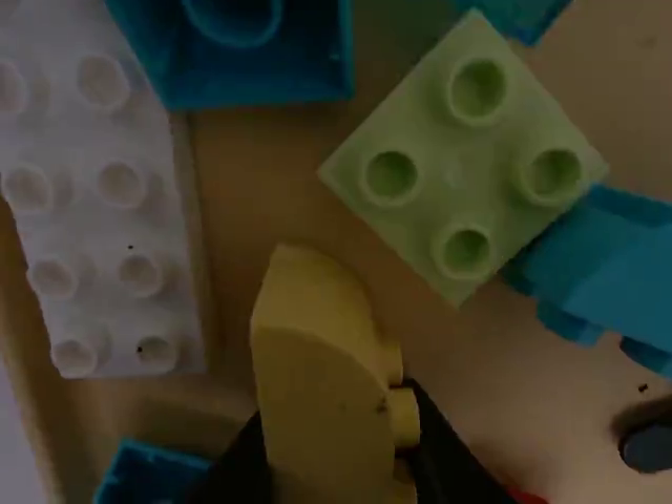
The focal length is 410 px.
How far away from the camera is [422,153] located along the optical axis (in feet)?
0.20

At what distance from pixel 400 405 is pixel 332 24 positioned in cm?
6.4

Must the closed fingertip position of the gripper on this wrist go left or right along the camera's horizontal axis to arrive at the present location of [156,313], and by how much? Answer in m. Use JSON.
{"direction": "left", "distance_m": 0.038}

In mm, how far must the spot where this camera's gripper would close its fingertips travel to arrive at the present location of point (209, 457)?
38

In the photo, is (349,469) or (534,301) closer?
(349,469)

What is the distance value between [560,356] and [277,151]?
7.8 cm

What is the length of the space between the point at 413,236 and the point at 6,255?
7.8cm

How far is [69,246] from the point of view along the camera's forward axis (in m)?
0.08

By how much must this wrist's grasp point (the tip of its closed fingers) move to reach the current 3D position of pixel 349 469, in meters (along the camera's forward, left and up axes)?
(-0.031, 0.000, 0.001)

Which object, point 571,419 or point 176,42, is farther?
point 571,419

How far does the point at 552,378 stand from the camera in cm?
9.7

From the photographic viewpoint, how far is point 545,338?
0.09 m

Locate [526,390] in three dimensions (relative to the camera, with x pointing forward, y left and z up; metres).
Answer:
(0.096, -0.043, -0.032)

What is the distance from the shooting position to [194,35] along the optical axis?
0.211 feet

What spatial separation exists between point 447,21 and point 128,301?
0.258 feet

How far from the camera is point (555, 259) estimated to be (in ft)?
0.21

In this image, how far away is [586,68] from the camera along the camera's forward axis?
7.6 cm

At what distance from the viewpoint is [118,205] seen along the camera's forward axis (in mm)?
74

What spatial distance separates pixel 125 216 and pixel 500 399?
0.296 ft

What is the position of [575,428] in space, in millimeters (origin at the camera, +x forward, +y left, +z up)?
(101, -58, -43)

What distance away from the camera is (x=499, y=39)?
57 mm

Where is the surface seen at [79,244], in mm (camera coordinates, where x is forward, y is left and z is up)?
(78, 51, 2)

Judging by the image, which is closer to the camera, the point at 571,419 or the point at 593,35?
the point at 593,35
